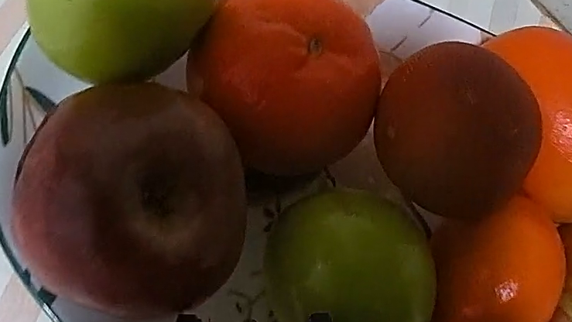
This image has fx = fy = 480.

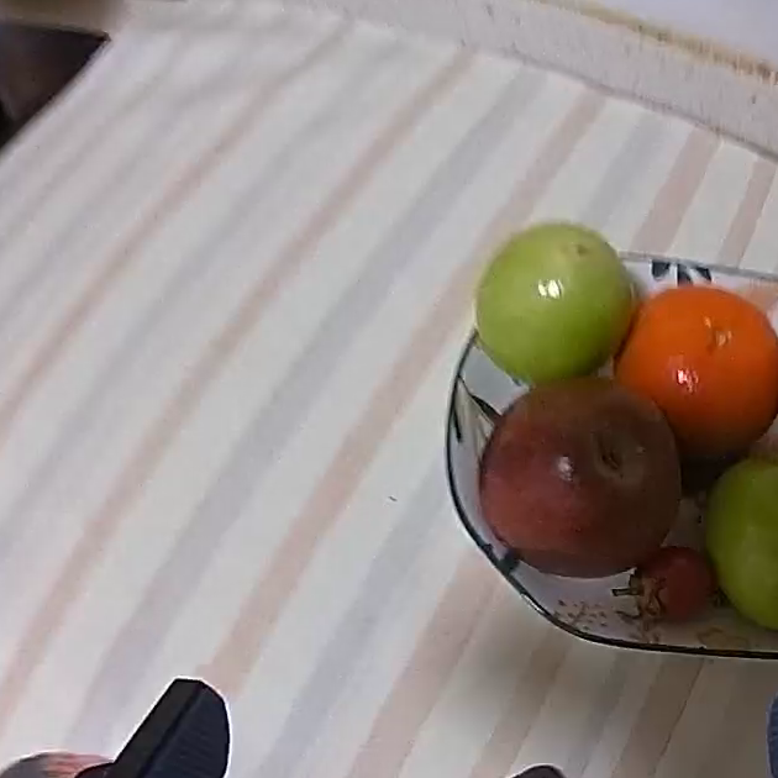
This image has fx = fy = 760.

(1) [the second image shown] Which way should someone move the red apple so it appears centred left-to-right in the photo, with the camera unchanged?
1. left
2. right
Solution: 1
